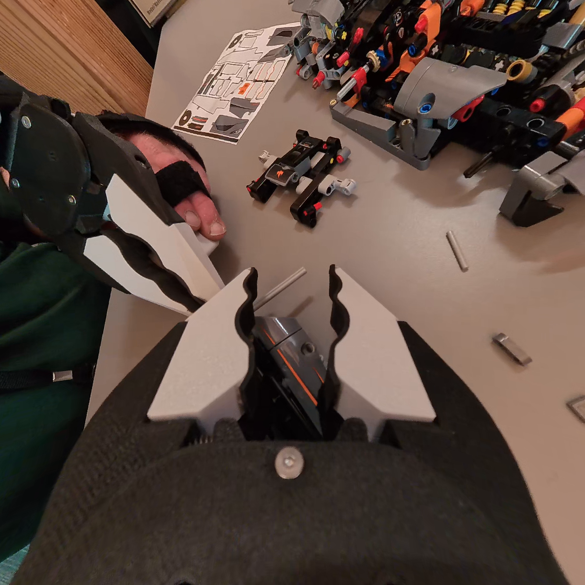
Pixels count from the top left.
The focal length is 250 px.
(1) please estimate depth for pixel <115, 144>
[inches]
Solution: I'd say 5.1 inches.
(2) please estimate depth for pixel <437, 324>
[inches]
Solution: I'd say 5.2 inches.
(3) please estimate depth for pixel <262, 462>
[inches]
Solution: I'd say 1.9 inches.
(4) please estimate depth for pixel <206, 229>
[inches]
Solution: I'd say 7.0 inches.
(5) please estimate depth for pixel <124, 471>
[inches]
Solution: I'd say 2.0 inches.
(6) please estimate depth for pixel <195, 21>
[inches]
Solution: I'd say 16.7 inches.
